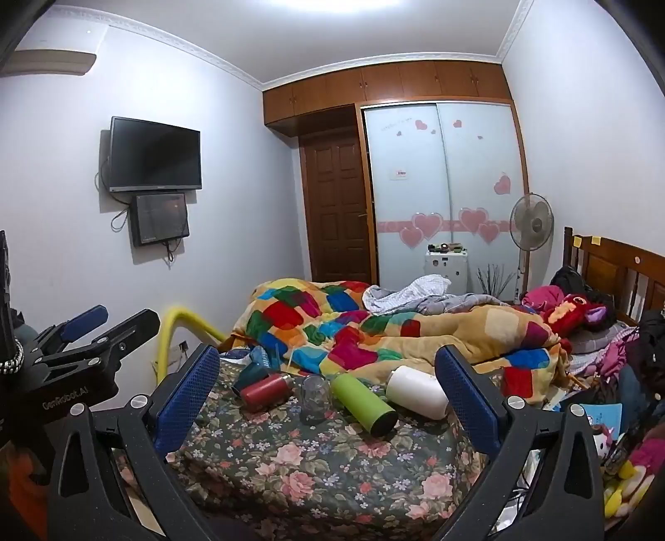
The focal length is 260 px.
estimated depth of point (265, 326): 102.9 cm
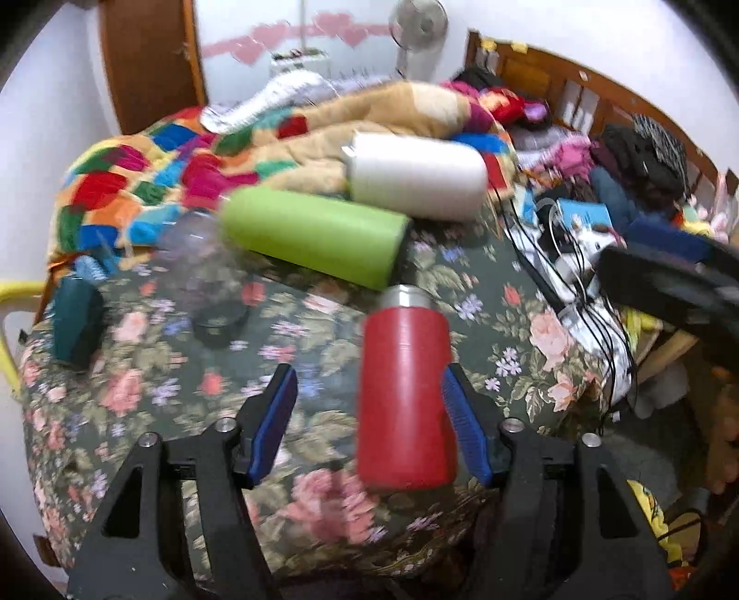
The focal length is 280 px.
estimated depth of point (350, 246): 20.7 cm
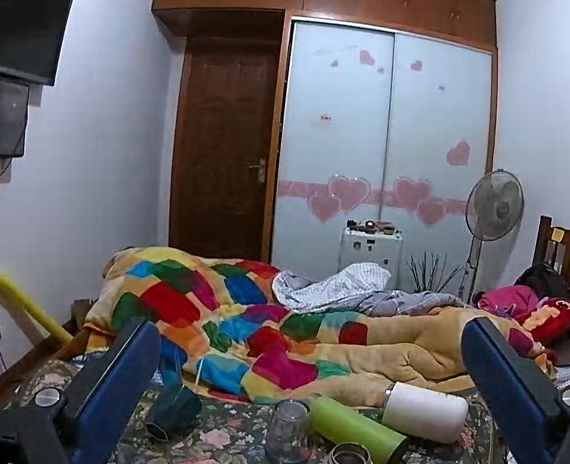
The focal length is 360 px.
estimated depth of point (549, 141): 159.3 cm
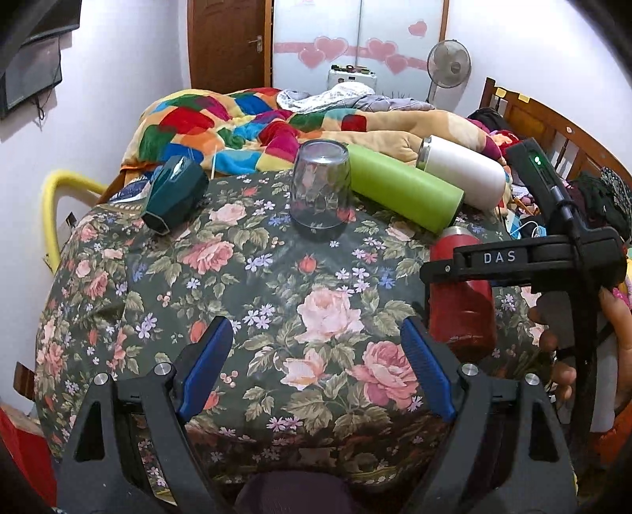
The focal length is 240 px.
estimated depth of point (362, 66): 150.6 cm
